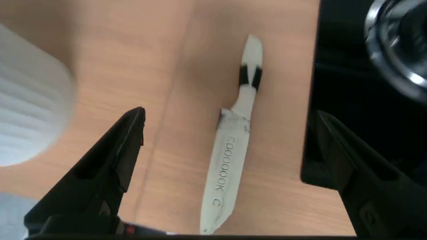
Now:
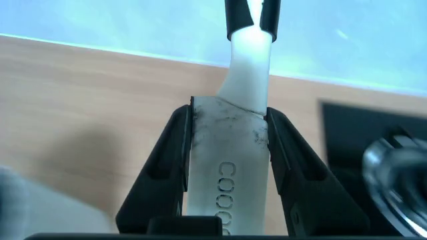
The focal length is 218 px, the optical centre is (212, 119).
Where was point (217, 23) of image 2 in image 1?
out of view
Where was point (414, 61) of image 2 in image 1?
out of view
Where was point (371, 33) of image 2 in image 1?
out of view
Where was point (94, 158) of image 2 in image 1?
[37, 11]
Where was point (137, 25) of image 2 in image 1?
out of view
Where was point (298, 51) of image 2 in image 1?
out of view
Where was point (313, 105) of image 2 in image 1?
out of view
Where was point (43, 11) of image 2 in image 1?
out of view
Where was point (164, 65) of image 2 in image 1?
out of view
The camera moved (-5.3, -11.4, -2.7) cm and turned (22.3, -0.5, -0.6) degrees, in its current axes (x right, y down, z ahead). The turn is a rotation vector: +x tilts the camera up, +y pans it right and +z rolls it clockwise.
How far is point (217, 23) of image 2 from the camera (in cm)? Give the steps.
Same point in image 1: out of view, so can't triangulate
Estimated depth ≈ 45.0 cm
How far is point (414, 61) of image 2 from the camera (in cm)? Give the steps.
Same point in image 1: out of view, so can't triangulate
Estimated depth ≈ 41.7 cm
